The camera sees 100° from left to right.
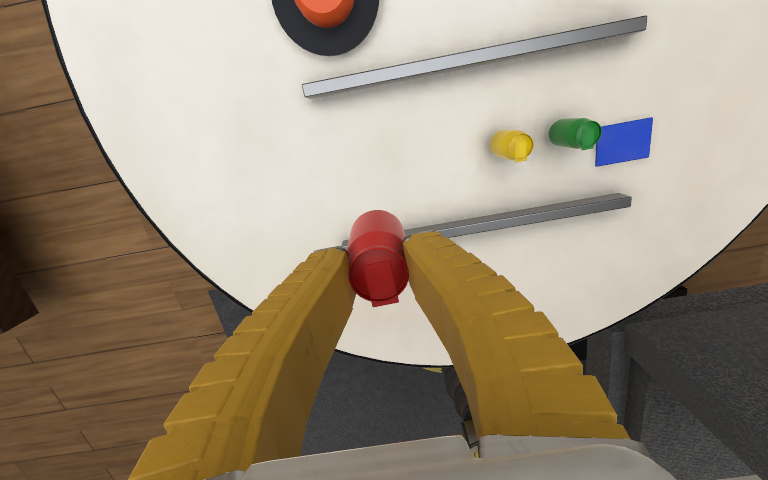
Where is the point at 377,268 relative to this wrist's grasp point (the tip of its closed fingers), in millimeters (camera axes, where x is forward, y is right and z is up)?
(-9, -1, 0)

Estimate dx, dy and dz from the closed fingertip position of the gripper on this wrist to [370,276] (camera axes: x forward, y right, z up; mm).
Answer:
(-7, -4, -4)

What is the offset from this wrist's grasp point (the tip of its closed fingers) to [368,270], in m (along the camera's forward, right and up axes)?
(-0.008, -0.005, -0.001)

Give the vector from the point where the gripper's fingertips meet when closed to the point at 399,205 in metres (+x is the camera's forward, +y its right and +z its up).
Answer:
(0.315, 0.026, 0.066)

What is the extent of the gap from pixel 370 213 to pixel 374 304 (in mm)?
62

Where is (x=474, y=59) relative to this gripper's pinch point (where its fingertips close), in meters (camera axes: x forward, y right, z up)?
(0.225, 0.113, 0.234)

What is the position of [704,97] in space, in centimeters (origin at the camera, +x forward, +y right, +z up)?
(43.6, 43.3, 19.3)

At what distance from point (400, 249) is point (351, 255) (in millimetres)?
25

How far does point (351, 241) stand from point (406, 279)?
0.120 ft

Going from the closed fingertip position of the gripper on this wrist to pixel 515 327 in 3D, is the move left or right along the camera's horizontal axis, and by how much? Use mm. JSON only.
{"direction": "right", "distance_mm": 36}

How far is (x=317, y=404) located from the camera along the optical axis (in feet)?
5.064

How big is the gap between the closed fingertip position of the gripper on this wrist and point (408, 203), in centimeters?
32.4

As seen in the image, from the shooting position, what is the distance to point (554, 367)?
0.224 ft

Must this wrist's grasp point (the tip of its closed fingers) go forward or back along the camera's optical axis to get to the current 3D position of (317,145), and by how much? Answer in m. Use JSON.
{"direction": "forward", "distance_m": 0.285}

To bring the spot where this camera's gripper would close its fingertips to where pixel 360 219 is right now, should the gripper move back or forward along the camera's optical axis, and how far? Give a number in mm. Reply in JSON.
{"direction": "forward", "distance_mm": 32}

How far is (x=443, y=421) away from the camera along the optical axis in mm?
1589

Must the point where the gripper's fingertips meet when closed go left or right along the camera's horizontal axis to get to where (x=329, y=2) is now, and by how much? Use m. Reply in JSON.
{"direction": "left", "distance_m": 0.058}

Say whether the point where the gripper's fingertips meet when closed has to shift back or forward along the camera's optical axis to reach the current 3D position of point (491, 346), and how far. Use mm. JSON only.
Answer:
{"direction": "back", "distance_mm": 90}

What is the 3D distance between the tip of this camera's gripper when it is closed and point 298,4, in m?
0.359

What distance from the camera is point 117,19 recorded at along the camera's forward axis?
399mm
